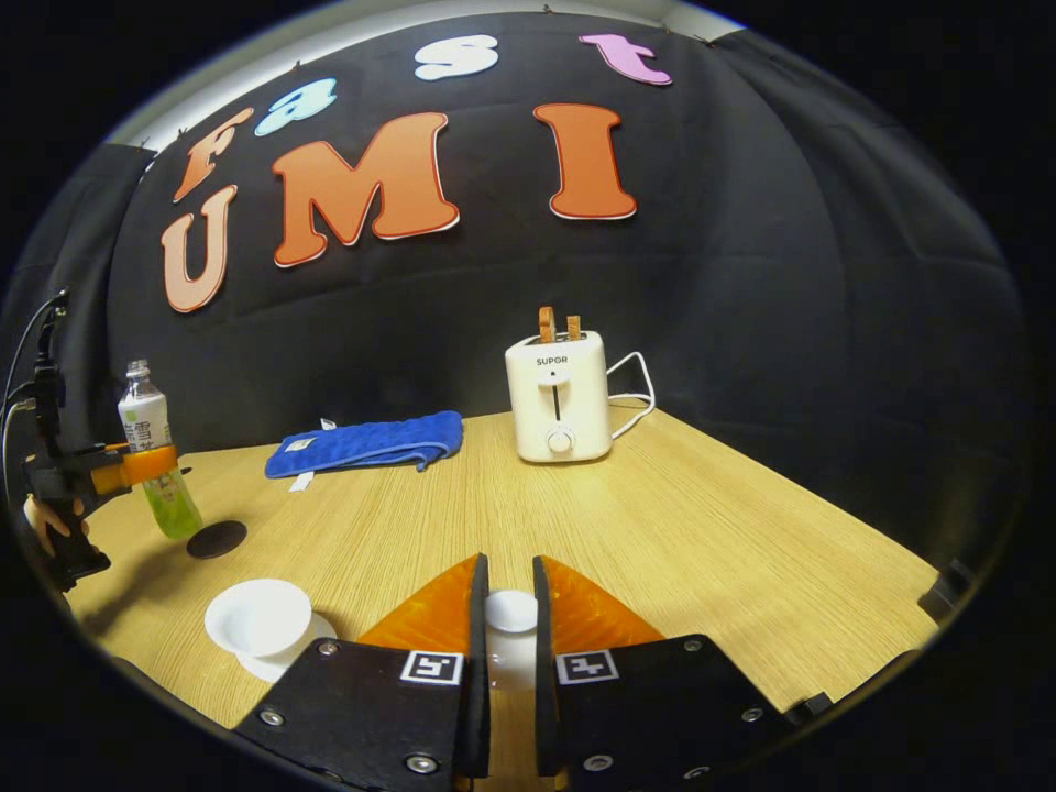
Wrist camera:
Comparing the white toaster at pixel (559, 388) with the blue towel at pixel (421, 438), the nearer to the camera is the white toaster.
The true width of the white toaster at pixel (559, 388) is 4.7 in.
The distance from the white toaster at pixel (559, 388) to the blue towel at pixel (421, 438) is 9.6 in.
